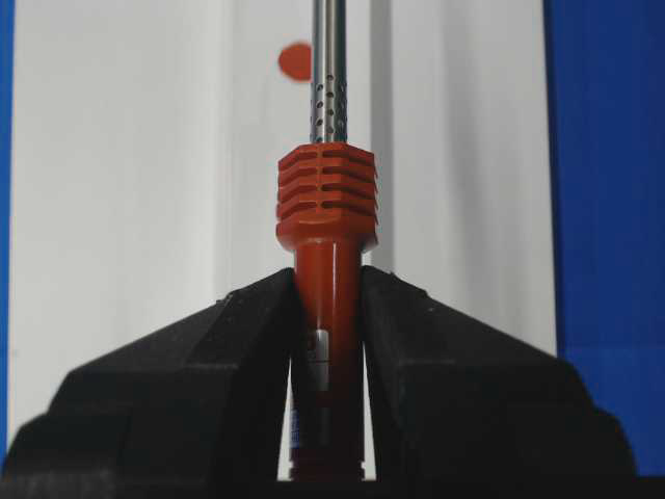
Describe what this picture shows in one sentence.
A black two-fingered gripper is holding a soldering iron by its red-orange handle above a white surface with blue on both sides.
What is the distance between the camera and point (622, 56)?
about 31.6 cm
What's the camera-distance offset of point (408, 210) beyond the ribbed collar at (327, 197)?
about 14.7 cm
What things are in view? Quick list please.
Soldering iron, gripper fingers, white surface, red dot, blue areas
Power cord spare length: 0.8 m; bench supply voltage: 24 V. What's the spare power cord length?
0.8 m
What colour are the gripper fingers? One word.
Black
